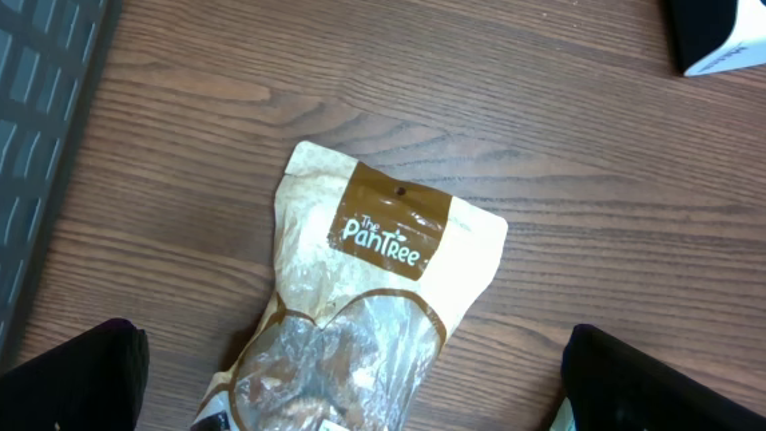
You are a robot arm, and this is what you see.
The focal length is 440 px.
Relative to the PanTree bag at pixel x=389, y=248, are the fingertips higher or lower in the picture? Lower.
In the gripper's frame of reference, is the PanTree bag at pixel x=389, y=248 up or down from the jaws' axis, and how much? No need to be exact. Down: 8 cm.
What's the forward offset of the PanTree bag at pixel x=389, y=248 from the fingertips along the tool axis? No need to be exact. 16 cm.
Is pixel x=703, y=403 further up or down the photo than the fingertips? Down.
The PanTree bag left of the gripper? No.
